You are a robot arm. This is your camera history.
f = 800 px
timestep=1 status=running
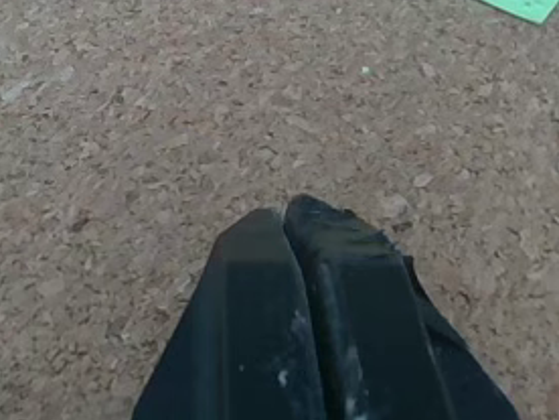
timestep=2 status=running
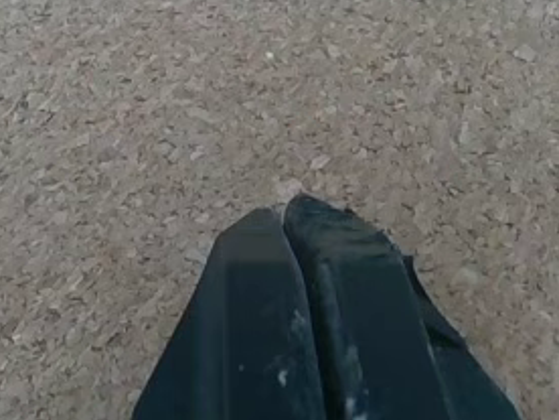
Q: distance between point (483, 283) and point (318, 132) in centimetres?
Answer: About 3.3 cm, straight-line.
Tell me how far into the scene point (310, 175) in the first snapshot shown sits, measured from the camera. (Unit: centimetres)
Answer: Looks like 11.8 cm.
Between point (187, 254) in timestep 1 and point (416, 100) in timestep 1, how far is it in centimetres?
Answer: It comes to 4.7 cm.
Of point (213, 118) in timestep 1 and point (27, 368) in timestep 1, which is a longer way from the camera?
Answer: It would be point (213, 118) in timestep 1.
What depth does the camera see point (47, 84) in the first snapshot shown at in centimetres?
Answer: That's 12.6 cm.
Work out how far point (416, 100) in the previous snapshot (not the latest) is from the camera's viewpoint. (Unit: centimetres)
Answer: Point (416, 100) in the previous snapshot (not the latest) sits about 13.0 cm away.
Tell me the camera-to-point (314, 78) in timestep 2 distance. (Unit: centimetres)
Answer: Around 12.9 cm.
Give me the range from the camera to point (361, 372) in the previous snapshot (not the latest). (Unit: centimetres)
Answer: 6.6 cm from the camera.
